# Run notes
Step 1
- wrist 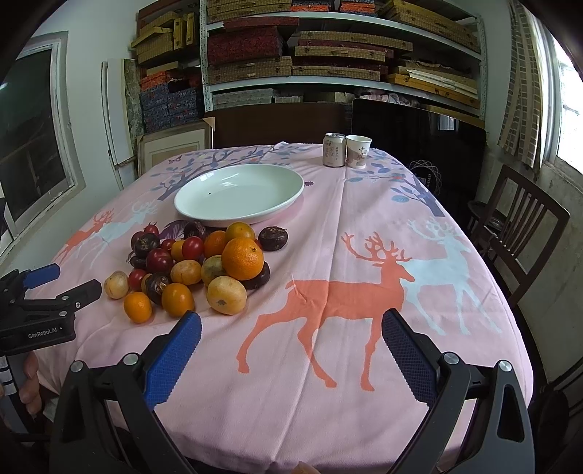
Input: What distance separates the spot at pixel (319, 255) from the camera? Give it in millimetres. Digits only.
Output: 300
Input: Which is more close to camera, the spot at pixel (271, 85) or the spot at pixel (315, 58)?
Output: spot at pixel (315, 58)
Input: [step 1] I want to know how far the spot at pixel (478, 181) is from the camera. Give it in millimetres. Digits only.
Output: 1116
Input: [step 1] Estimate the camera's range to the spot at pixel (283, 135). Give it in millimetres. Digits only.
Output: 1265
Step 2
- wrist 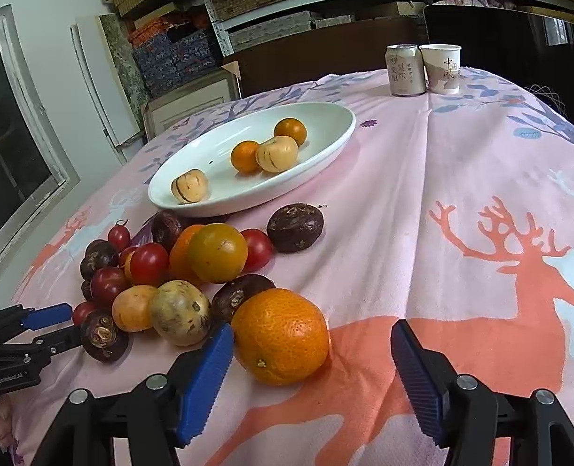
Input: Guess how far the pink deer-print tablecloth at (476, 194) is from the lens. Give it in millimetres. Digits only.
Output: 188
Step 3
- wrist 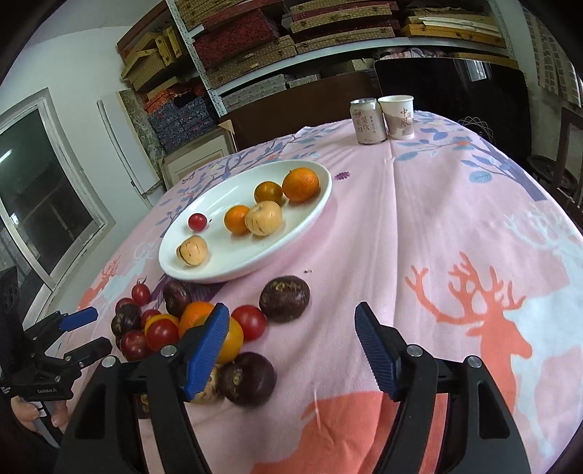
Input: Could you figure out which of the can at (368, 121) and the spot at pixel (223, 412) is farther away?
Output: can at (368, 121)
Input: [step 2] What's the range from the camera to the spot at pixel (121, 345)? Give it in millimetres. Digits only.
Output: 177
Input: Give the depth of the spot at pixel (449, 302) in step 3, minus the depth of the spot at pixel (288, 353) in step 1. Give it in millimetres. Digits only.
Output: -58
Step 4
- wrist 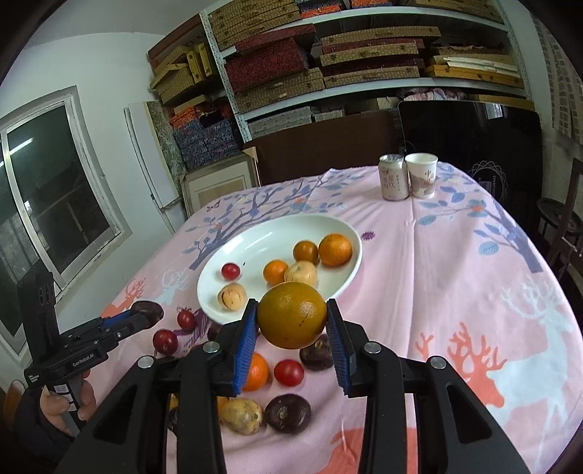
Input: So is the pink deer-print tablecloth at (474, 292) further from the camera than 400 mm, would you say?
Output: Nope
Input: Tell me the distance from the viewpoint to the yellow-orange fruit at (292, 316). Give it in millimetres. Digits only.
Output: 104
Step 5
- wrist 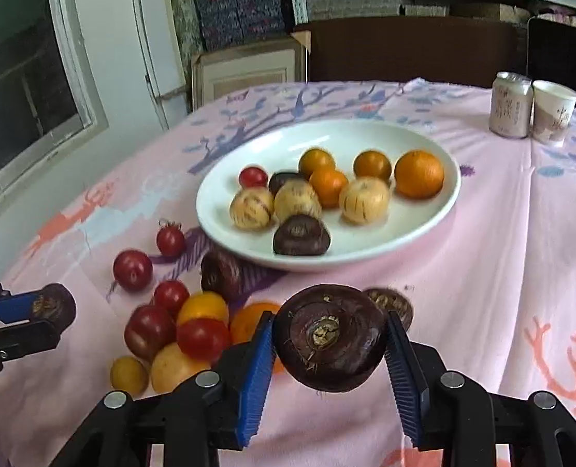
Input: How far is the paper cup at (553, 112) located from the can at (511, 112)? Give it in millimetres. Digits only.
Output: 66
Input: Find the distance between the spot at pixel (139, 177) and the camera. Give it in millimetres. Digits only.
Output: 466
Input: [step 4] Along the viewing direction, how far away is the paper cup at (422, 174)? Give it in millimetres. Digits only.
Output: 383
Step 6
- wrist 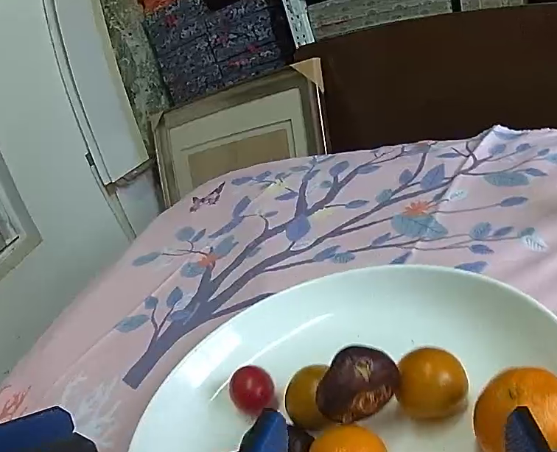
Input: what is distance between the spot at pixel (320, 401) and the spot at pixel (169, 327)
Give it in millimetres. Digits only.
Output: 242
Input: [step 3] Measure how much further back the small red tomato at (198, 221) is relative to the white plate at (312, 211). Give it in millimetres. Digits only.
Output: 102
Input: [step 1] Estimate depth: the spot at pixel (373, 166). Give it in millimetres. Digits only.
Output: 578
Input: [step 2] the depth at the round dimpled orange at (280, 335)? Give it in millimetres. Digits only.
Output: 116
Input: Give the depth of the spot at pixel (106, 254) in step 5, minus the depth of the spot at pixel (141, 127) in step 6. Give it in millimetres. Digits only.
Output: -1252
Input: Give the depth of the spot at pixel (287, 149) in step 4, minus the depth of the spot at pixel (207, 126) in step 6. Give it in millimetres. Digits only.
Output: -198
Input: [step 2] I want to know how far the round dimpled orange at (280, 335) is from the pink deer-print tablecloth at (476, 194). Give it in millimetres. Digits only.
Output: 181
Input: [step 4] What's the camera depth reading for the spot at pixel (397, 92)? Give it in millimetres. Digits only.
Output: 978
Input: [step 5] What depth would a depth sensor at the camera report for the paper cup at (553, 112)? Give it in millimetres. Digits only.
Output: 298
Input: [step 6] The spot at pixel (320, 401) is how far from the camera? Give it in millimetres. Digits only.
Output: 203
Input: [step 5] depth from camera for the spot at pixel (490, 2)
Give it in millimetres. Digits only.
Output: 814
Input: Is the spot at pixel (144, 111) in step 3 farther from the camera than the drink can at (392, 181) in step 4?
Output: Yep
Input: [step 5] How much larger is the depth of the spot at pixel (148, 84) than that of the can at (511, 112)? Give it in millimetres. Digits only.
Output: 998
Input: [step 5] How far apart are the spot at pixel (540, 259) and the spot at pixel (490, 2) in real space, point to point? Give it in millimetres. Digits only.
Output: 1262
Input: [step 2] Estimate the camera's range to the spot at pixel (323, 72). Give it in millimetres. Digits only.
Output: 1136
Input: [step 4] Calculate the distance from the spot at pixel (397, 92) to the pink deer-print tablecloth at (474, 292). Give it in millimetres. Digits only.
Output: 1301
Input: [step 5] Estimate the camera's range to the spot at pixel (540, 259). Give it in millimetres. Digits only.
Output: 196
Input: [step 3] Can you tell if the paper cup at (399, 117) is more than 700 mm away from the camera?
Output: Nope
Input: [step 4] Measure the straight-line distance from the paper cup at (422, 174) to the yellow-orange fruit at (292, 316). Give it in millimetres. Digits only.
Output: 423
